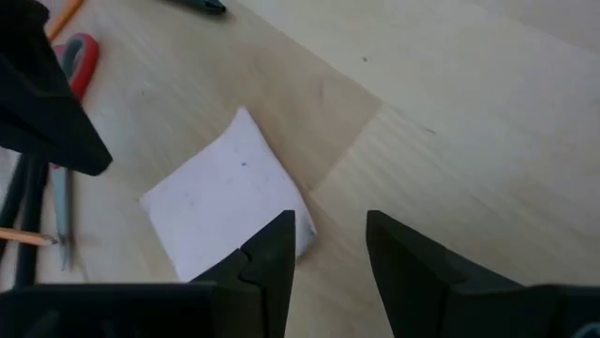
### If you measured straight from the surface at (426, 311) to the surface at (292, 294) with a ruler, what would you get (metres)? Tell me briefly.
That's roughly 0.06 m.

### How far apart are the surface at (22, 100) and the surface at (274, 260) in real space, point to point (metres)? Tell me briefly.
Roughly 0.12 m.

### What is the distance between the surface at (165, 63) and the surface at (290, 64), measured point to point (metres)? Tell me briefly.
They're about 0.09 m apart.

### Say the depth of the surface at (292, 294). I need it in metres. Tell me briefly.
Looks like 0.12 m.

### Out of the surface at (165, 63) and the surface at (290, 64), which is closer in? Tell me briefly.
The surface at (290, 64) is closer.

### Please report the distance between the lens and the surface at (22, 100). I need it in metres. Tell me briefly.
Estimated at 0.12 m.

### Depth to the surface at (370, 165), please. I need it in metres. Tell me briefly.
It's about 0.11 m away.

### Tell me how far into the scene the surface at (426, 311) sits, measured from the camera. I need it in metres. Tell me briefly.
The surface at (426, 311) sits about 0.07 m away.

